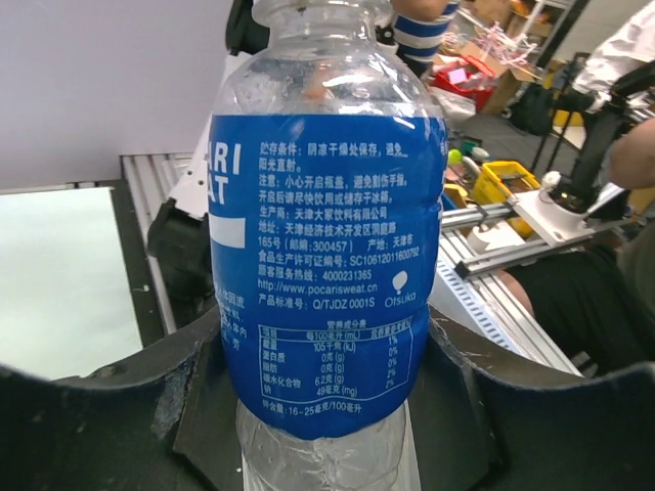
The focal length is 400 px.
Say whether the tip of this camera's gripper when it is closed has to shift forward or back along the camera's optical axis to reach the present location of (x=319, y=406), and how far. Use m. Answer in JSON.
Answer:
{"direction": "back", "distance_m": 0.057}

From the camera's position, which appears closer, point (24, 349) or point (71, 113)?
point (24, 349)

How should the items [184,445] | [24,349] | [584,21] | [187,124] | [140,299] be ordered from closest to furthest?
[184,445] → [24,349] → [140,299] → [187,124] → [584,21]

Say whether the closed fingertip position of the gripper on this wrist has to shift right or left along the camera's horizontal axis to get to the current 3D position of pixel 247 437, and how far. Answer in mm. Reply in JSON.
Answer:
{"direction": "left", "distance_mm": 21}

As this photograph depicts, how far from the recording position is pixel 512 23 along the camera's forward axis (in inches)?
138.93

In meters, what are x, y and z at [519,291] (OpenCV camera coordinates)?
(0.371, 0.084, 0.785)

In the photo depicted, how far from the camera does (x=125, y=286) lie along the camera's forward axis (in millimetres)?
544

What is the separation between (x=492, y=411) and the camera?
6.4 centimetres

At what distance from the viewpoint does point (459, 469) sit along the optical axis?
0.081 metres

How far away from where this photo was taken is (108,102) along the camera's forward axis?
62.7 centimetres

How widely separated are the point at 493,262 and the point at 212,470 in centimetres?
75.7

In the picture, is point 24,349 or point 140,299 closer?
point 24,349

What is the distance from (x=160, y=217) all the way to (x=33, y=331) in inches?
8.27

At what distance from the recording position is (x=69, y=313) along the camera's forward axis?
19.57 inches

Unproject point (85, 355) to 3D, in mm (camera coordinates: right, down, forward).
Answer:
(-291, 126, 468)

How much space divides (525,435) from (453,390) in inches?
1.14

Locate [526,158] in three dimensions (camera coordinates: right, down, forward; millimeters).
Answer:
(1483, -688, 3015)

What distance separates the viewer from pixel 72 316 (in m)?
0.495

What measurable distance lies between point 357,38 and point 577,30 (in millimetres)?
4350

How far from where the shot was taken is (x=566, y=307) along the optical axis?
2.716 ft

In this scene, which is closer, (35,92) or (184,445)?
(184,445)

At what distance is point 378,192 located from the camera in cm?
7.9

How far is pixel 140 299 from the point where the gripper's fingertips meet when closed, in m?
0.470

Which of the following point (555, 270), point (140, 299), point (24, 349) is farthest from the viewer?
point (555, 270)

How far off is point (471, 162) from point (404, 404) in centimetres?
252.8

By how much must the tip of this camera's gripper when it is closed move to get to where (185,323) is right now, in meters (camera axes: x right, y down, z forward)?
(-0.189, 0.081, 0.374)

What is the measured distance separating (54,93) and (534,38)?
12.925 feet
